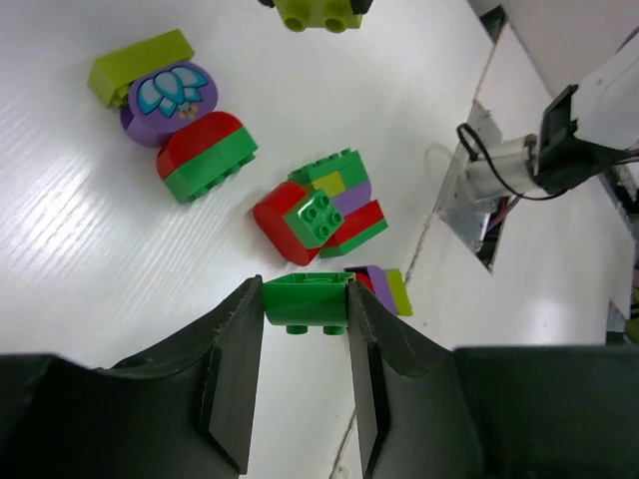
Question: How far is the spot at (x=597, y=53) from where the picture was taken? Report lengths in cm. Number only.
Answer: 60.7

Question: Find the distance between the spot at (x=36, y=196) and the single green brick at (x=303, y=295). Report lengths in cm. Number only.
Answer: 18.9

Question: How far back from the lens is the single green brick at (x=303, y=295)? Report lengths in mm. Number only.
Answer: 145

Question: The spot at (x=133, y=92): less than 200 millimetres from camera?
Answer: Nope.

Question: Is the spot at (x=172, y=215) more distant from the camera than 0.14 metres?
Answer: Yep.

